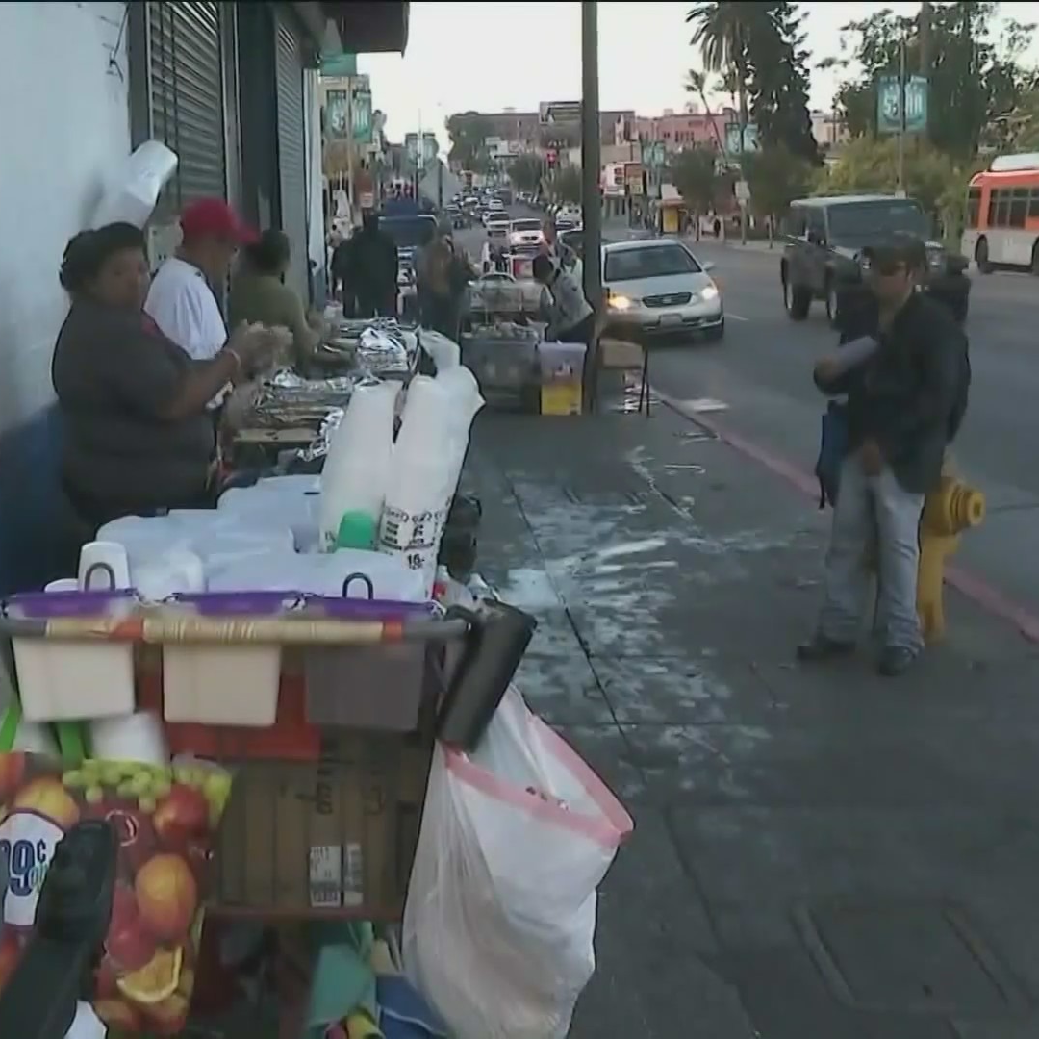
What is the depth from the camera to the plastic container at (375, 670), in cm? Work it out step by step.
Opposite edges: (367, 601), (367, 730)
True size across the view ≈ 21.2 cm
Size in the image = 730 − 601 = 129 px
Focal length ≈ 1810 px
Depth = focal length × true size ÷ size in the image = 1810 × 21.2 ÷ 129 = 297.5 cm
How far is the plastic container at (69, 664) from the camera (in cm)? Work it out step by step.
Opposite edges: (13, 657), (133, 657)
True size across the view ≈ 20.0 cm
Size in the image = 133 − 13 = 120 px
Depth = focal length × true size ÷ size in the image = 1810 × 20.0 ÷ 120 = 301.7 cm
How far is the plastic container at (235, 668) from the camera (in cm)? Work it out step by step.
Opposite edges: (227, 593), (227, 726)
True size across the view ≈ 22.1 cm
Size in the image = 726 − 593 = 133 px
Depth = focal length × true size ÷ size in the image = 1810 × 22.1 ÷ 133 = 300.8 cm
